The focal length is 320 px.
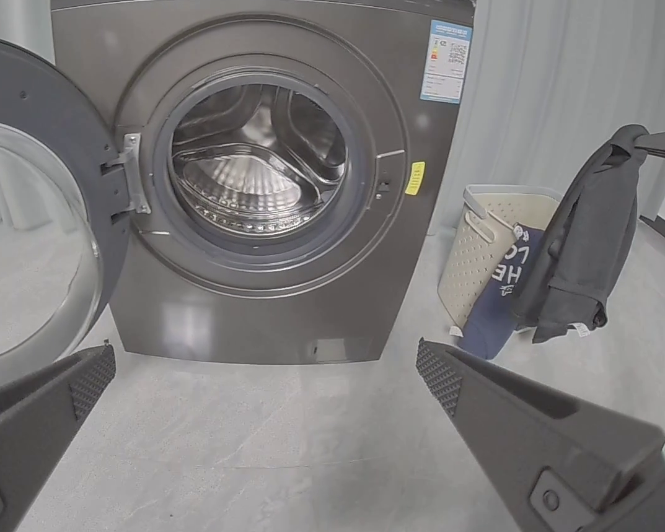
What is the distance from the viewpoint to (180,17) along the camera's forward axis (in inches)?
11.18

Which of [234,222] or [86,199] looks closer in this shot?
[86,199]

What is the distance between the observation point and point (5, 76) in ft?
0.56

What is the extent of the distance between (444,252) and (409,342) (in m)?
0.48

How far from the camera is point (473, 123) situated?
110.1 centimetres

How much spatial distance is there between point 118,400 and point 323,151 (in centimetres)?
74.5

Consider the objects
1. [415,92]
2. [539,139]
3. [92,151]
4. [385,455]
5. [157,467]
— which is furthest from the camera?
[539,139]

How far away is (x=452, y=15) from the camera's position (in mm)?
350

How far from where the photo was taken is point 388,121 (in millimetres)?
440

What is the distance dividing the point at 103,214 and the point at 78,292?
113 mm

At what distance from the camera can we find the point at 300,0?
0.30 metres

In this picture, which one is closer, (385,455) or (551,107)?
(385,455)

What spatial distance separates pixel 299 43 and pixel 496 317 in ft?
2.37

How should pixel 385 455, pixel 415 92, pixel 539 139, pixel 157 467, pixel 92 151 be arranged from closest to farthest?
pixel 92 151, pixel 415 92, pixel 157 467, pixel 385 455, pixel 539 139

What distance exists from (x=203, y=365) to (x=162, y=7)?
0.72m

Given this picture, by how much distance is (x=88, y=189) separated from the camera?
0.33m

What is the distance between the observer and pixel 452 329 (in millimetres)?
851

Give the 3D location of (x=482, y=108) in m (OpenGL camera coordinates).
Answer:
(0.576, 0.542, -1.060)

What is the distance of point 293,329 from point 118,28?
618 mm

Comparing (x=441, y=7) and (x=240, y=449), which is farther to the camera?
(x=240, y=449)

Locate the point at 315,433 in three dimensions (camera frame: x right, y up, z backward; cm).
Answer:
(-2.4, -35.1, -65.8)

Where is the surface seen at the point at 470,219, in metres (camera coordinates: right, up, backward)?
(0.366, 0.110, -0.839)

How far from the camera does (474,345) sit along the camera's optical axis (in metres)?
0.81
